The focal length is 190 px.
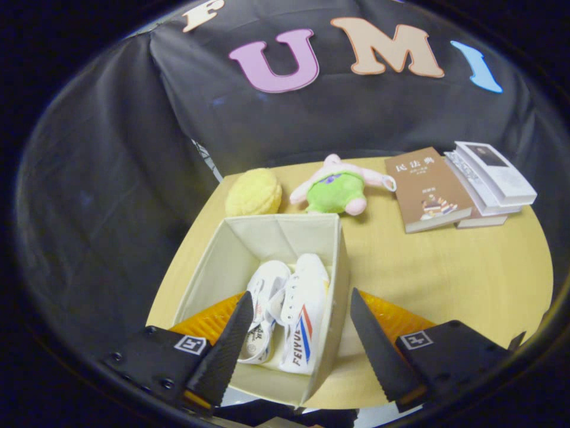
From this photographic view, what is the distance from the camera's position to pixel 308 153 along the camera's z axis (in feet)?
2.52

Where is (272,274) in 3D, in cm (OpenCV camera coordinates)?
(-2.6, 13.1, 35.5)

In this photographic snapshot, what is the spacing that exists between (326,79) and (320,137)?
273mm

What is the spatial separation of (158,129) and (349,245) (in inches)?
33.54

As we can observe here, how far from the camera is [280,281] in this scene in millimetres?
340

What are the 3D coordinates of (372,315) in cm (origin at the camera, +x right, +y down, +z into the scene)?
(5.1, 7.0, 9.3)

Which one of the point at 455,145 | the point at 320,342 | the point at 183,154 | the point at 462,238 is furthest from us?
the point at 183,154

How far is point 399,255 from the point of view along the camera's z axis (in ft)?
1.12

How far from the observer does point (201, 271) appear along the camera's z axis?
10.54 inches

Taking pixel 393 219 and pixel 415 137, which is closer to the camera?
pixel 393 219

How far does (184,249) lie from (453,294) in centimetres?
75.5

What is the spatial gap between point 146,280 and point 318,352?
2.322 ft

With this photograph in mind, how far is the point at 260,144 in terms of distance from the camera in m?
0.77

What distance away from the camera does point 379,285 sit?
31.7 centimetres

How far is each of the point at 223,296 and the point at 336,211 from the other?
12.26 inches

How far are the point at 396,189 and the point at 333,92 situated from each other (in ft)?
1.49

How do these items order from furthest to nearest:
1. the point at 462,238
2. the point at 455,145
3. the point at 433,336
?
the point at 455,145 > the point at 462,238 > the point at 433,336

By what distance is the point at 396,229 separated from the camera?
38.3 centimetres

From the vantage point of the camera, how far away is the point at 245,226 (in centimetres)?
33.1

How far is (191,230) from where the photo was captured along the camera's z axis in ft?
2.15

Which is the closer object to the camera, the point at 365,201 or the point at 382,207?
the point at 365,201

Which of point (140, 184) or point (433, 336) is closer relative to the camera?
point (433, 336)

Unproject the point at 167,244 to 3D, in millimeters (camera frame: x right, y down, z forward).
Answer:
(-486, 133, 686)
